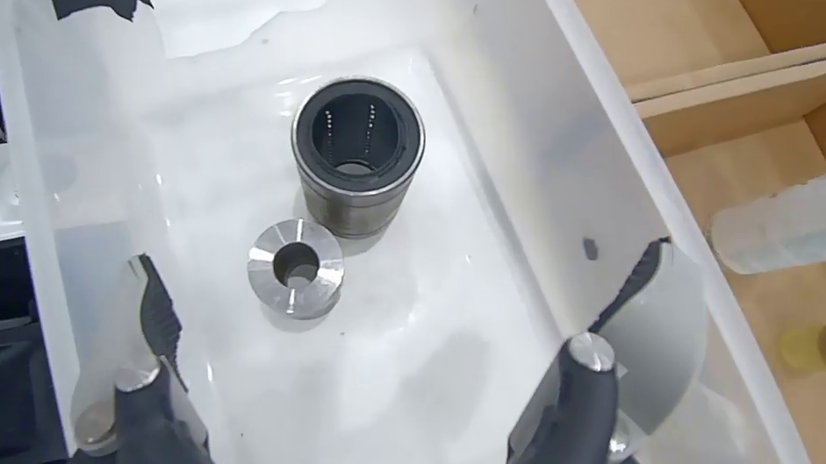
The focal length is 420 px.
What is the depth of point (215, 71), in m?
0.219
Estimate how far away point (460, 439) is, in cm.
20.5
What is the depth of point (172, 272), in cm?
21.3
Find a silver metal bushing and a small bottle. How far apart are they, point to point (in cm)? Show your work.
Silver metal bushing: pixel (356, 132), depth ≈ 19.7 cm
Small bottle: pixel (789, 236), depth ≈ 18.4 cm
Offset across the image ≈ 21.0 cm
Depth offset = 19.7 - 18.4 = 1.3 cm
Straight-line distance = √(offset across the image² + depth offset²) = √(21.0² + 1.3²) = 21.0 cm
